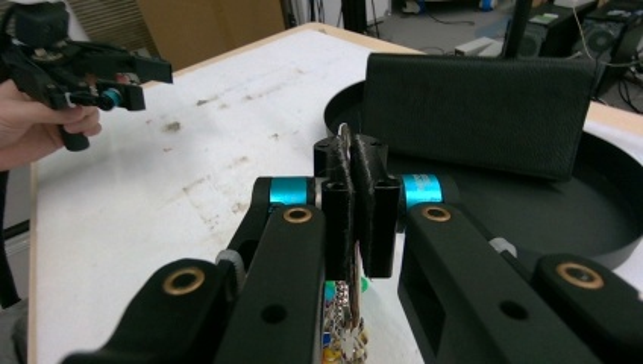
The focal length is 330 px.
Quick one: depth of the spot at (108, 305)? A rough figure will do. Say it as you would aloud.
two hundred fifty-one millimetres
Depth order question: does the spot at (422, 46) come after the spot at (181, 35) going away from the camera? (Y/N)
Y
distance the spot at (108, 305) and the spot at (207, 254)
A rough figure will do. Say it as you would aloud.
eighty millimetres
Between the spot at (207, 254) and the spot at (61, 128), which is further from where the shot was taken?
the spot at (61, 128)
Is the spot at (76, 184) farther from the camera than the spot at (577, 150), or is it the other way around?
the spot at (76, 184)
I need the actual distance from the spot at (422, 46) to the spot at (577, 150), not the on-screen one. A rough figure will do. Say it as you would aloud.
one thousand nine hundred eighty-one millimetres
